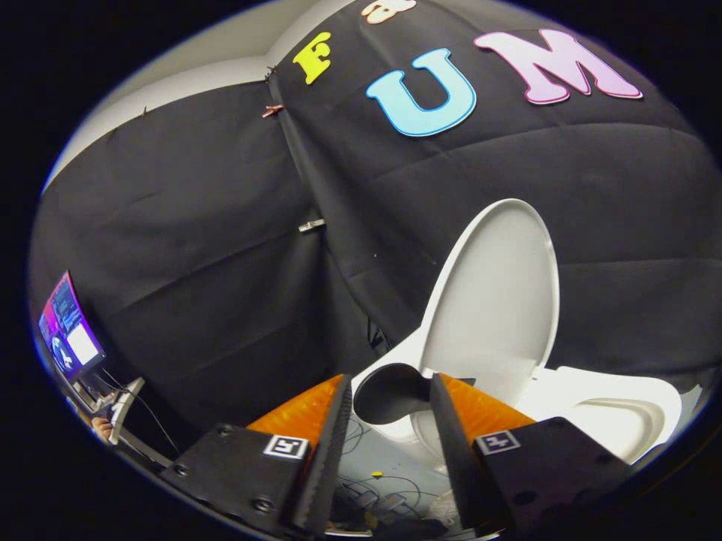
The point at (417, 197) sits 83.2 centimetres from the camera.
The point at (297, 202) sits 123.6 centimetres from the camera.
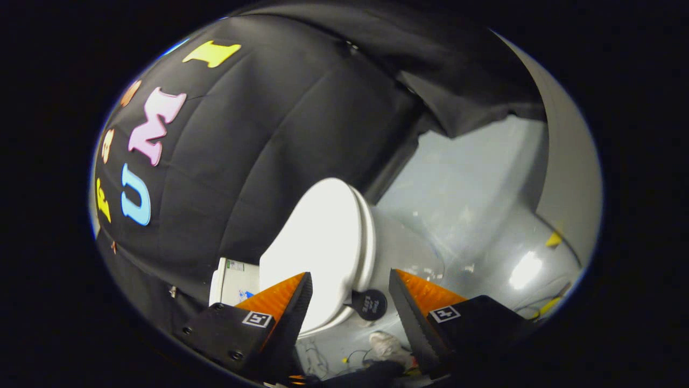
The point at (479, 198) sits 52.0 centimetres from the camera.
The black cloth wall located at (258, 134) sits 57.5 centimetres from the camera.
